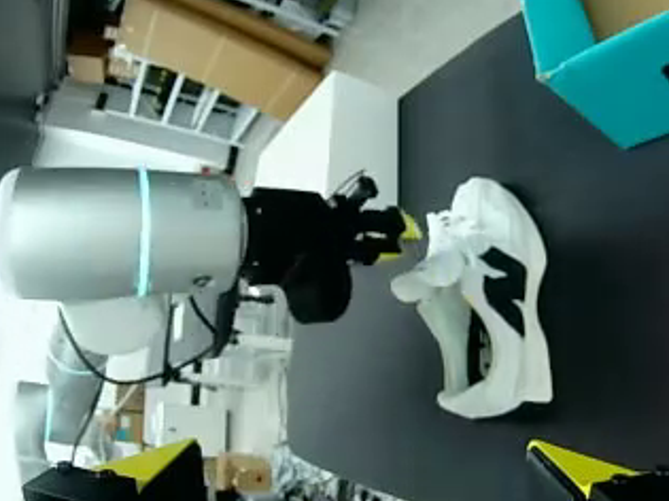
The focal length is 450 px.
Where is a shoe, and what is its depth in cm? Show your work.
Position in the image: (483, 268)
Edges: (427, 324), (543, 276)
Span in the image = √((543 − 427)² + (324 − 276)²) = 126 px
Actual span ≈ 14.0 cm
Distance = focal length × actual span ÷ span in the image = 450 × 14.0 ÷ 126 = 50.0 cm
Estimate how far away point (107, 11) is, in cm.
371.1
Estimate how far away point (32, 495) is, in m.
0.063
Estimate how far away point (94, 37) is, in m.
3.659
